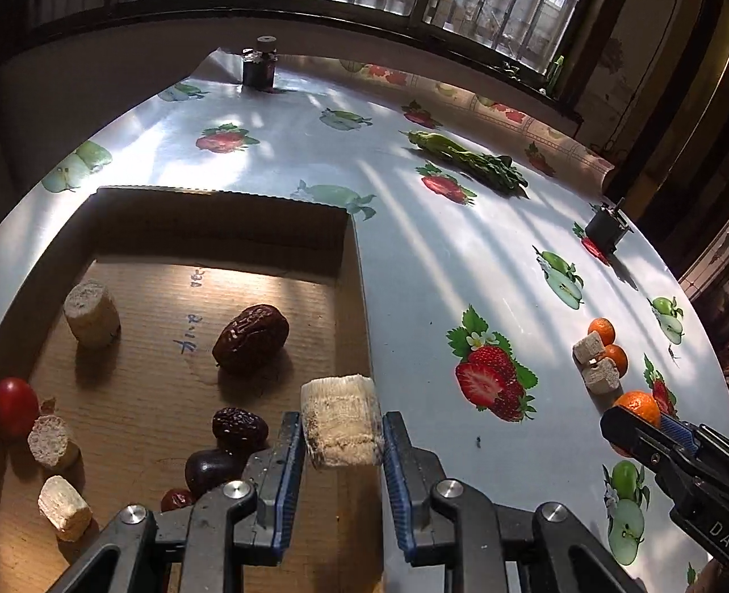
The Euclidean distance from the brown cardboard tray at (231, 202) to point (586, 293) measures 0.381 m.
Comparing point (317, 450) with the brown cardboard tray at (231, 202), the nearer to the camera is point (317, 450).
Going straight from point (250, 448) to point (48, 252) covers 0.184 m.
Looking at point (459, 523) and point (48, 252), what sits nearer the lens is point (459, 523).
